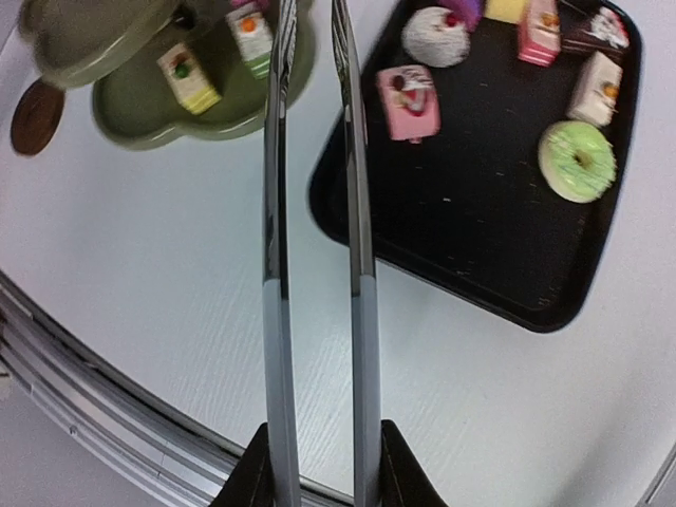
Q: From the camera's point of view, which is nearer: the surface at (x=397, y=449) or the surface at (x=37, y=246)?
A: surface at (x=397, y=449)
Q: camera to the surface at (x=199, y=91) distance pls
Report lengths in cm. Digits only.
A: 27.4
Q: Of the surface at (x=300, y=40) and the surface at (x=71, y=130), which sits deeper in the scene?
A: surface at (x=71, y=130)
